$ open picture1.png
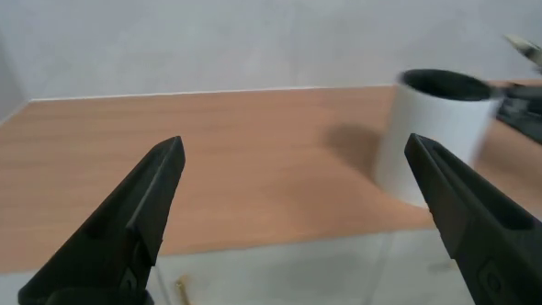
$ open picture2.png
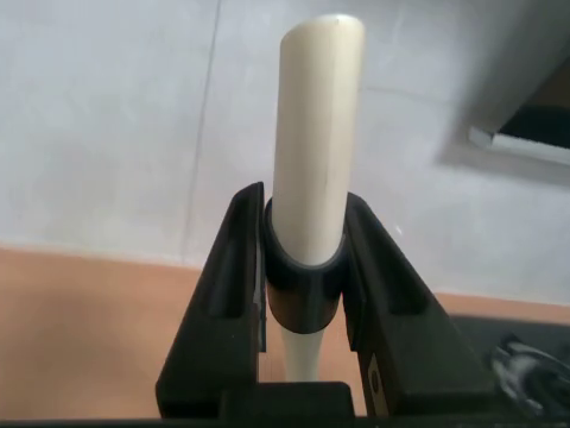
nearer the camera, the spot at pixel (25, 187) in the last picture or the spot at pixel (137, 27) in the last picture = The spot at pixel (137, 27) in the last picture.
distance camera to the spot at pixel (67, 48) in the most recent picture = 558 mm.
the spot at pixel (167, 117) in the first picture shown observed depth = 802 mm.
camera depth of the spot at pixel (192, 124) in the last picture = 652 mm.
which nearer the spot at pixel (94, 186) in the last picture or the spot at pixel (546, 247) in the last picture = The spot at pixel (94, 186) in the last picture.
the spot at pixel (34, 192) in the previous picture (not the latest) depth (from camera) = 544 mm.
